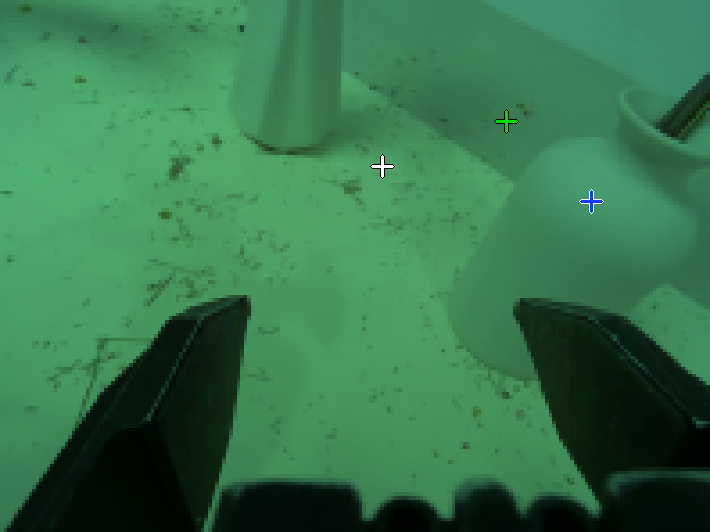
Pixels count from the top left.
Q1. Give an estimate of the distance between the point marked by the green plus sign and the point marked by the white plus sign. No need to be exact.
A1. Roughly 17 cm

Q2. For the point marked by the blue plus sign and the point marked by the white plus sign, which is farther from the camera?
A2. The point marked by the white plus sign

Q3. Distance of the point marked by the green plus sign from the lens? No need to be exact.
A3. Roughly 43 cm

